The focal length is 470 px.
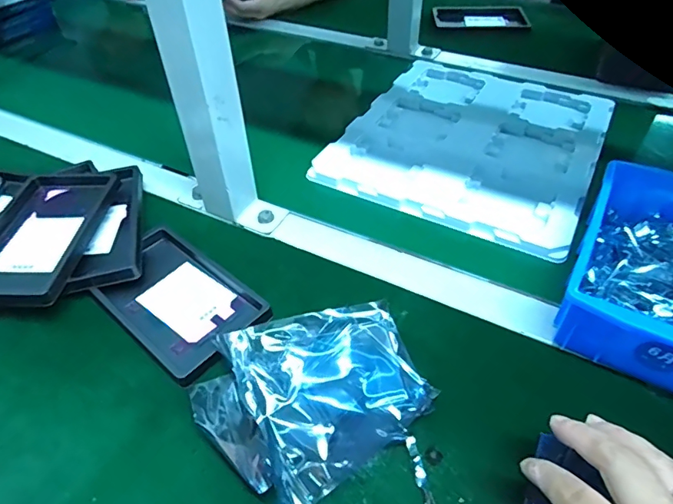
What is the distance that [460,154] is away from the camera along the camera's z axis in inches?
21.73

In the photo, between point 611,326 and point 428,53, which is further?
point 428,53

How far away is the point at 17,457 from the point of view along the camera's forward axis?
31.7 centimetres

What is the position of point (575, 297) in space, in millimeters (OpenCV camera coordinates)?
(165, 31, 327)

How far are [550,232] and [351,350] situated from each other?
236mm

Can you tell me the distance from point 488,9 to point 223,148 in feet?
2.353

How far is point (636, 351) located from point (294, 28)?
806mm

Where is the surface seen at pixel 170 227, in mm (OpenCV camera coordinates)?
(-164, -25, 469)

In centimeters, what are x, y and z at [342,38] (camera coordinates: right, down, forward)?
(1.0, -38.3, 84.9)

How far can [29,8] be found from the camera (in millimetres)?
870

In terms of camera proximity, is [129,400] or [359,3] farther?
[359,3]

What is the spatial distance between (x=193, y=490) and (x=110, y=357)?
133mm

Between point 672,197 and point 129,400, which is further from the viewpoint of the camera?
point 672,197

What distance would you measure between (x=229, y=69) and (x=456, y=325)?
286 millimetres

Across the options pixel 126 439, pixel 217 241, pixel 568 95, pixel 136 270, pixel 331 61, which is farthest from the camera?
pixel 331 61

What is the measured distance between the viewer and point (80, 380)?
14.16 inches

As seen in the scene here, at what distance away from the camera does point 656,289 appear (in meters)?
0.370

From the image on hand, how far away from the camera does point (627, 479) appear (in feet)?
0.716

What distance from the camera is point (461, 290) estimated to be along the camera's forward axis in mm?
416

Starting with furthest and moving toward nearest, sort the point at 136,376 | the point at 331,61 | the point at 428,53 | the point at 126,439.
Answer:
the point at 331,61
the point at 428,53
the point at 136,376
the point at 126,439

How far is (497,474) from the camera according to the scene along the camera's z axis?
11.95 inches

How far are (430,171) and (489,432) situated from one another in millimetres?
293

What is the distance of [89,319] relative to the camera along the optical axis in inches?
15.60
